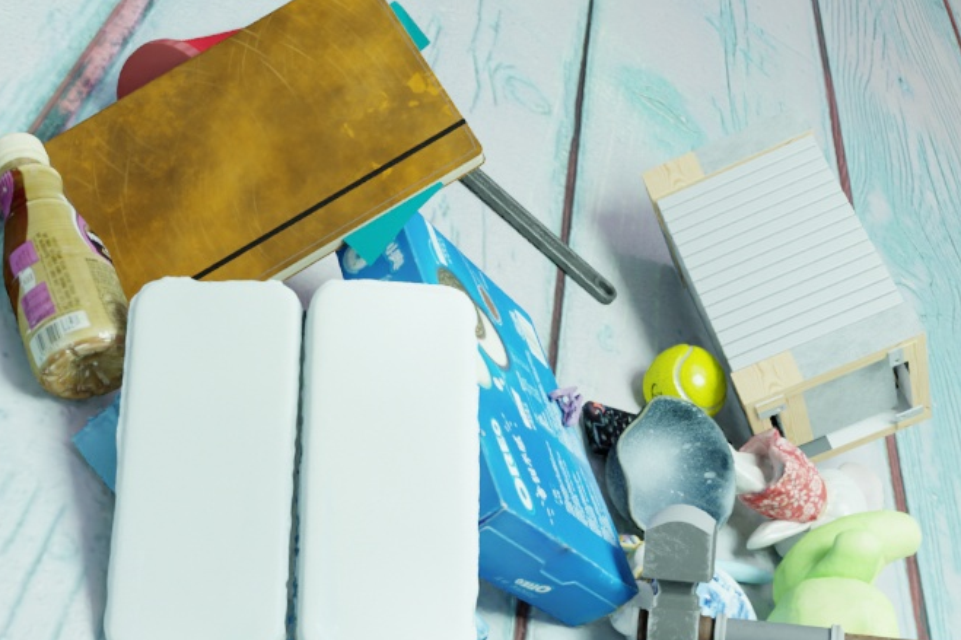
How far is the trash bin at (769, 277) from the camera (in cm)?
112.0
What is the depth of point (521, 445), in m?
0.814
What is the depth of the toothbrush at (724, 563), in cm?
98.2
